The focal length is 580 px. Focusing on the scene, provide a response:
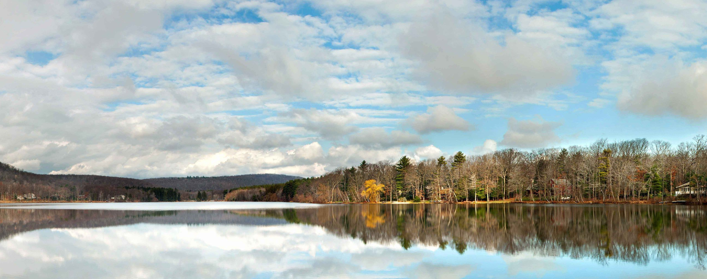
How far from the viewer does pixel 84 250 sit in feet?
91.7

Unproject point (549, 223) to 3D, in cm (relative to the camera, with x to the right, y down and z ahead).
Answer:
(1575, 704, 4867)

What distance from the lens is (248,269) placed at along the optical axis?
2140cm

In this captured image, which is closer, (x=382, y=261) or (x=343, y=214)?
(x=382, y=261)

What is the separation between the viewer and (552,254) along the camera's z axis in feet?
87.7

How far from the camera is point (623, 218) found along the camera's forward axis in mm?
55573

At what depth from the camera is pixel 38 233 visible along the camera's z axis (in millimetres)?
38648

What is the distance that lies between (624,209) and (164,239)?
65.9m

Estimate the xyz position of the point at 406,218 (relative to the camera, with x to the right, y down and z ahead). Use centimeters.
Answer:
(521, 850, 6123)

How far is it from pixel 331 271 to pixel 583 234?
2286 cm

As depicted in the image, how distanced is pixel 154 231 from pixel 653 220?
4117cm

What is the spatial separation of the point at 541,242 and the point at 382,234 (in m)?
10.8

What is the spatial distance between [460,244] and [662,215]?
124 ft

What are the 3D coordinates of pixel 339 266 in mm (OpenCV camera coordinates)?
(-678, 5090, 22712)

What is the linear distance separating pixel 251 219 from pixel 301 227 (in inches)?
581

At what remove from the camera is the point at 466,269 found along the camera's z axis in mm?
21837

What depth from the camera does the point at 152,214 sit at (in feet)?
240

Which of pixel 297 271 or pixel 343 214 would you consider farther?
pixel 343 214

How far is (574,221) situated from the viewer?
52.3 meters

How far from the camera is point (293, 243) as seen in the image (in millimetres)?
31661
